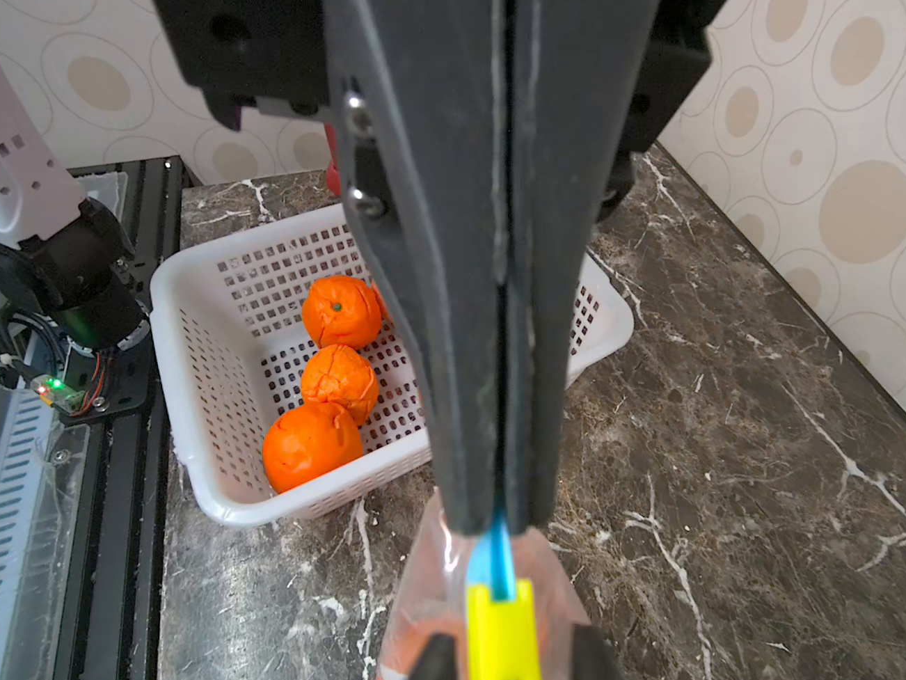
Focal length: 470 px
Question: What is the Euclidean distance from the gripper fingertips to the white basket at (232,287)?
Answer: 44.8 cm

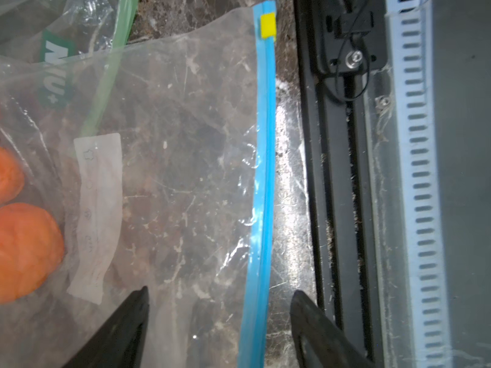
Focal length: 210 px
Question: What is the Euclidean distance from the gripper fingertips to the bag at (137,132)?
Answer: 17.4 cm

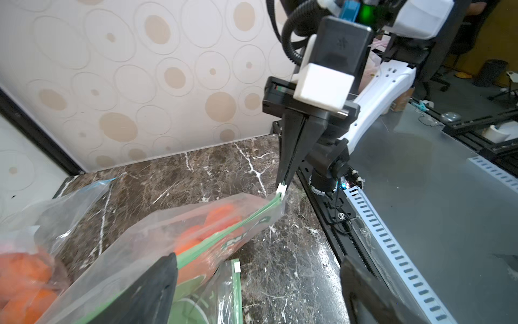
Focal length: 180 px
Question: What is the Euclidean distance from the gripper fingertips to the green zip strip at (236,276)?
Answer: 29.7 cm

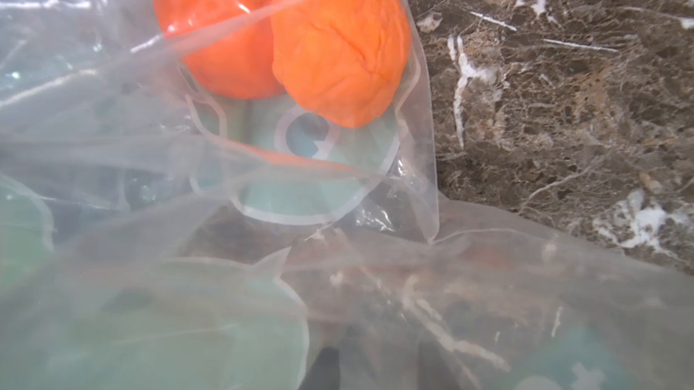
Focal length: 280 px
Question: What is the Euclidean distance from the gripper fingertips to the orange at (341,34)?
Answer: 11.5 cm

